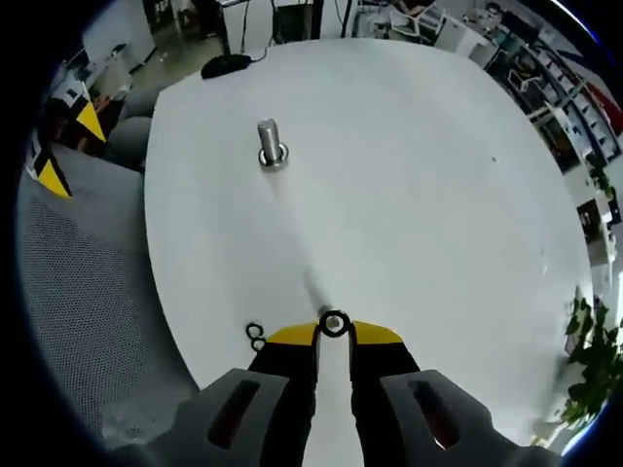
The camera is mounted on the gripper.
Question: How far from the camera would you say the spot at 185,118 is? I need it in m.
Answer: I'd estimate 0.25 meters.

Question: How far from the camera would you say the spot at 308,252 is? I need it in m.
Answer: I'd estimate 0.21 meters.

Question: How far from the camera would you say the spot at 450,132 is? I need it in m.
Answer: I'd estimate 0.29 meters.

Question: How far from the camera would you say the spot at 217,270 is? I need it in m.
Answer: I'd estimate 0.19 meters.

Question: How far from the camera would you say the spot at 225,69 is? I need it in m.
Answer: I'd estimate 0.28 meters.

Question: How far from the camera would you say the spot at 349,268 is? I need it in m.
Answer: I'd estimate 0.21 meters.

